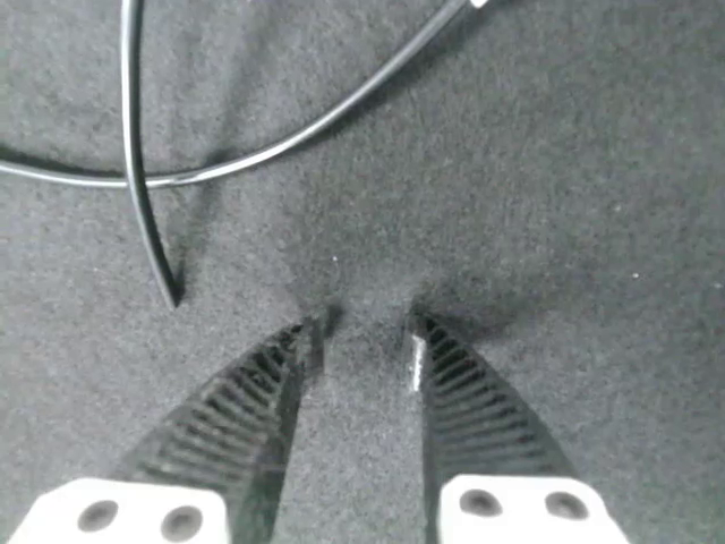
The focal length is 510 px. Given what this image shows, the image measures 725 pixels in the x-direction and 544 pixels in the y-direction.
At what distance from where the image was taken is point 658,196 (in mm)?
103

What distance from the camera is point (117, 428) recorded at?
140 millimetres

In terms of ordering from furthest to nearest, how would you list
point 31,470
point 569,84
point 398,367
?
point 31,470 → point 398,367 → point 569,84

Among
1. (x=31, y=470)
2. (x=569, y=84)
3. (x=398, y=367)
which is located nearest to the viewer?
(x=569, y=84)

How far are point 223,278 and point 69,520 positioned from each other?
0.06 m

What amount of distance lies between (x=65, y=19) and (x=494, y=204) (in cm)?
9.9

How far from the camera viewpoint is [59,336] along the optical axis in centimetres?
13.4

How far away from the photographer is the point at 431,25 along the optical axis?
96 mm

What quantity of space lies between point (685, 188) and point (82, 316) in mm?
140

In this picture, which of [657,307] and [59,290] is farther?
[59,290]

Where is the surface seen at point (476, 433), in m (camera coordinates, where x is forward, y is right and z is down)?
(0.087, 0.020, 0.028)

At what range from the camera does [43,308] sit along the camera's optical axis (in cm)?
13.2

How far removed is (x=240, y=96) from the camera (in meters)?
0.11

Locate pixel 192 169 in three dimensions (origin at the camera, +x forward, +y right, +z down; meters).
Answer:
(0.114, -0.036, -0.021)

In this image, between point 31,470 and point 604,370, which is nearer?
point 604,370

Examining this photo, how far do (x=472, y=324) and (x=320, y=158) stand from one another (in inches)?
1.98

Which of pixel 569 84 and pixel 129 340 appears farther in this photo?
pixel 129 340

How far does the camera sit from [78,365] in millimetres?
135

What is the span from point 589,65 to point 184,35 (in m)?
0.08

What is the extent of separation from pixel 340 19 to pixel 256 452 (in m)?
0.08

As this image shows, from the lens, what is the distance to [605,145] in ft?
0.33

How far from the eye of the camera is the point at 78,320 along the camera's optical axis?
0.431 feet

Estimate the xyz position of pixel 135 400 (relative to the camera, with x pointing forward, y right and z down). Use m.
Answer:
(0.136, -0.058, 0.036)
